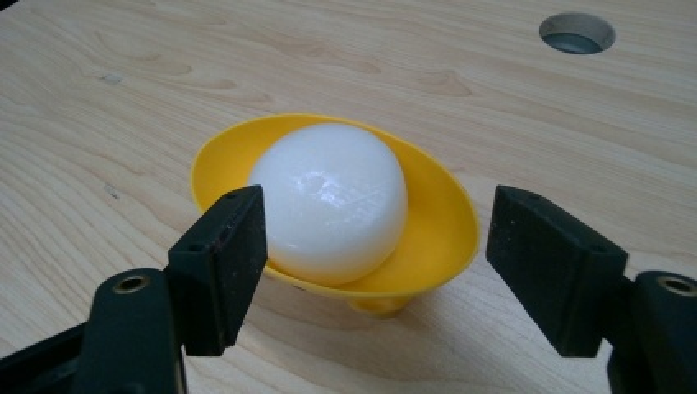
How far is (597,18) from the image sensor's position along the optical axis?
266mm

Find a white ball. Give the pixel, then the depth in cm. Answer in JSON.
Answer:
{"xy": [332, 201], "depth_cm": 13.3}

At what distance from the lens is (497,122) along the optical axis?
22.5cm

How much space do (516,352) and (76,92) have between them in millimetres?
368

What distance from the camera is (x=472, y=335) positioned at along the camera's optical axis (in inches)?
6.32

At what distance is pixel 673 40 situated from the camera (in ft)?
0.800

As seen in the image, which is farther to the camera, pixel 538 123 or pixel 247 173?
pixel 538 123

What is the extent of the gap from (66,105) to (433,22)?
1.006 ft

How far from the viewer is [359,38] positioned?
11.31 inches

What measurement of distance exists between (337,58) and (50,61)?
0.899 ft

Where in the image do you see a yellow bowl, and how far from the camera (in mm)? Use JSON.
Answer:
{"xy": [428, 238], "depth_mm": 150}

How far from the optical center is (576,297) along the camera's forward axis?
0.070 m

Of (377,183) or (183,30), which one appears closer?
(377,183)

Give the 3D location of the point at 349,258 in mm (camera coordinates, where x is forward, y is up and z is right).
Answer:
(131, -23, 1)

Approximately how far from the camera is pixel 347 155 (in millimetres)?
143

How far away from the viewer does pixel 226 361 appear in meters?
0.167

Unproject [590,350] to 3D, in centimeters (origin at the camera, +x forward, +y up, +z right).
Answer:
(7.2, -3.1, 4.9)

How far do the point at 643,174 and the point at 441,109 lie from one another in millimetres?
118

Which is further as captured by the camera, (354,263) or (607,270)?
(354,263)
